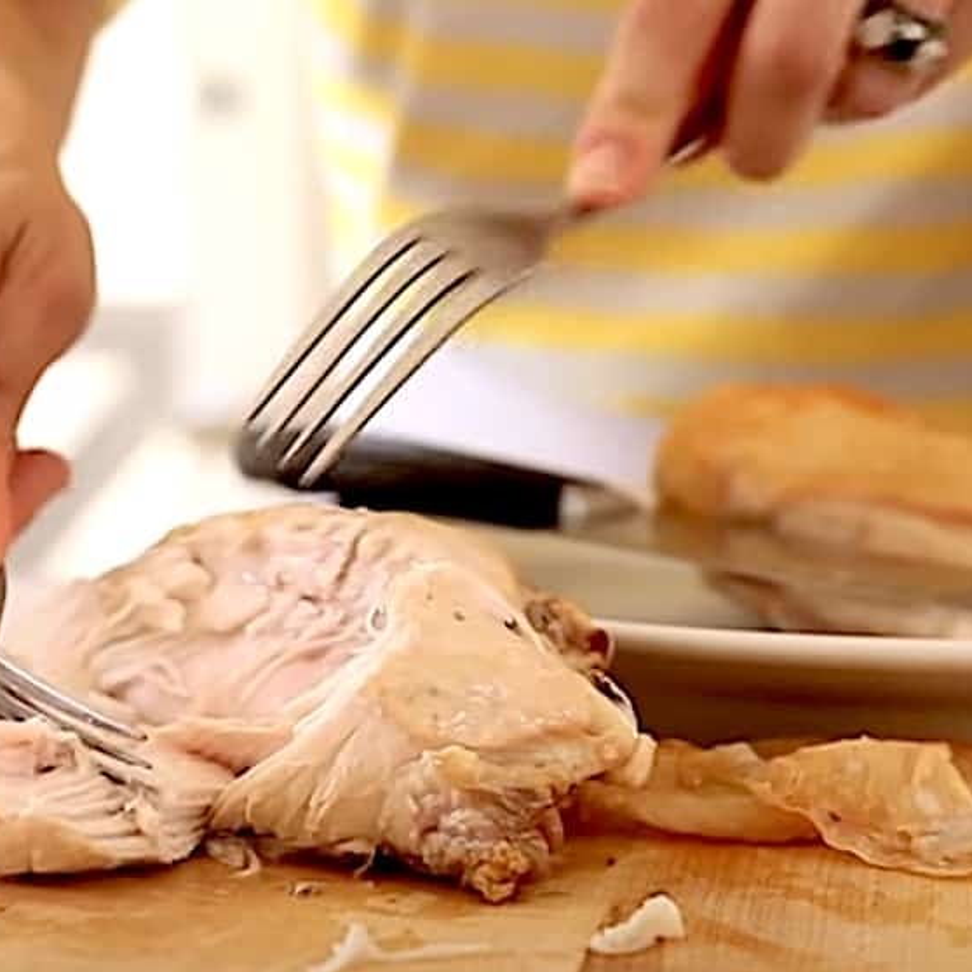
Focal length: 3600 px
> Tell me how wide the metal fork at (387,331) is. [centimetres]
~2.6 cm
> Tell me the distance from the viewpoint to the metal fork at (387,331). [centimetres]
~81.0 cm
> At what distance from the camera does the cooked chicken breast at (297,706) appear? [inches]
~31.7 in
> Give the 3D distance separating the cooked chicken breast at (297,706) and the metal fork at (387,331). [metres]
~0.087 m
